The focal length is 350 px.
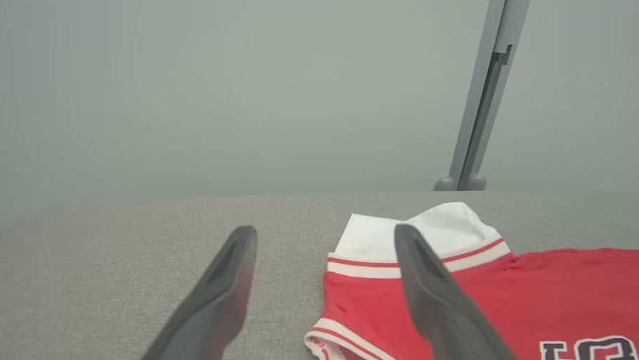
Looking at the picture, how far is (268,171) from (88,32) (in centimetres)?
37.1

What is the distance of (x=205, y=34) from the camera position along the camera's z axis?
0.592 metres

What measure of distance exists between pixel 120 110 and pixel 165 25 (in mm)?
172

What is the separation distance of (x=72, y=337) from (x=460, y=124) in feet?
2.254

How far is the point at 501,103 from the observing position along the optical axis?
0.687 m

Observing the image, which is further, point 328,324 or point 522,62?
point 522,62

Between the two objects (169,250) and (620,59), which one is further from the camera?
(620,59)

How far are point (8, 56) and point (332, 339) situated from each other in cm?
69.8

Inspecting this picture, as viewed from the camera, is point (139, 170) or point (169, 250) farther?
point (139, 170)

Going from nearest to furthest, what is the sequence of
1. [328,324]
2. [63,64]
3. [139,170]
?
[328,324]
[63,64]
[139,170]

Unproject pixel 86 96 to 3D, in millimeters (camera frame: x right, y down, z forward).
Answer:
(-403, -144, 618)

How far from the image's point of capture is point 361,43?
0.617 m

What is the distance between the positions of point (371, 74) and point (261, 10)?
0.696 ft

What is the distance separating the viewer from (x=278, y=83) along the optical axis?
0.636m

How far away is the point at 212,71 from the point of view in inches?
24.36

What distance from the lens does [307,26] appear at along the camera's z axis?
59.9 cm

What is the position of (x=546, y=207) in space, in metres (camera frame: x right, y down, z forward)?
(0.270, 0.032, 0.397)

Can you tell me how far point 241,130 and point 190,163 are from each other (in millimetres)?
122

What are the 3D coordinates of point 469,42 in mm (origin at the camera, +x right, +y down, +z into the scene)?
(269, -246, 628)

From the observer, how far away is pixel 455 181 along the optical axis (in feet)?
2.492

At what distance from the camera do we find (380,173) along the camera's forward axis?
73.3 cm

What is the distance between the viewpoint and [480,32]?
62.1cm

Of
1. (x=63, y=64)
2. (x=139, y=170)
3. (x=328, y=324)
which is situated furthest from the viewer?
(x=139, y=170)
